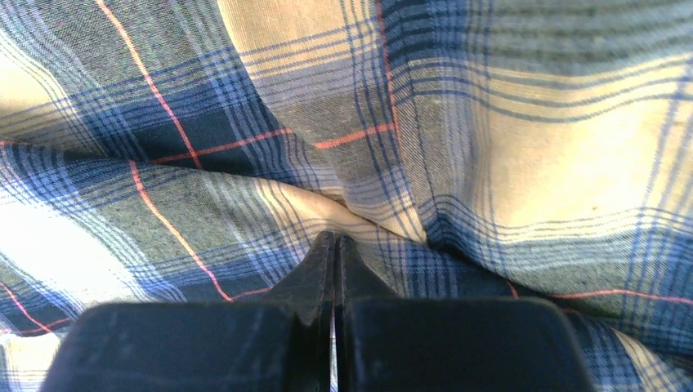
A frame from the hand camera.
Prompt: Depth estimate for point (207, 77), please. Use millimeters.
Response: 124

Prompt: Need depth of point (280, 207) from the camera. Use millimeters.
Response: 139

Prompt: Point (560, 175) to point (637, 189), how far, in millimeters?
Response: 18

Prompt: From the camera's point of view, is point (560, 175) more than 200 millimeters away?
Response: No.

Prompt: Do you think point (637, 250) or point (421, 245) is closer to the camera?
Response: point (637, 250)

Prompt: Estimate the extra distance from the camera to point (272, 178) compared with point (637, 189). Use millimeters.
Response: 59

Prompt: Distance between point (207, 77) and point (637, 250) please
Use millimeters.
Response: 146

